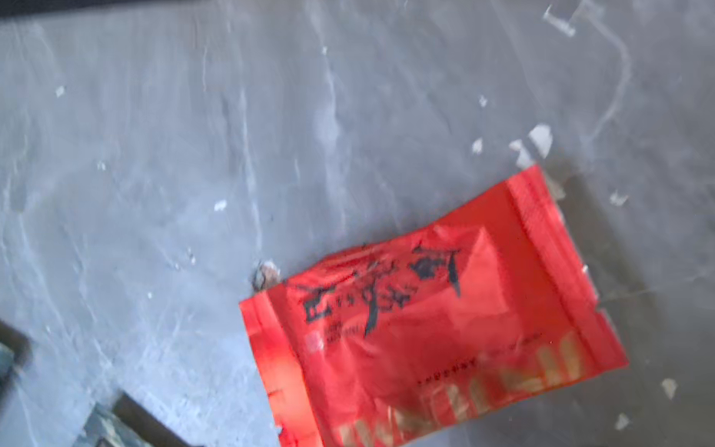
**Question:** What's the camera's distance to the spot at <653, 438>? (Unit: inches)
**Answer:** About 6.4 in.

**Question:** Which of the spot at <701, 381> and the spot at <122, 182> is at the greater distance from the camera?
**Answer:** The spot at <122, 182> is deeper.

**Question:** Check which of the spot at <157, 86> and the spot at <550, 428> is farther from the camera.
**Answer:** Probably the spot at <157, 86>.

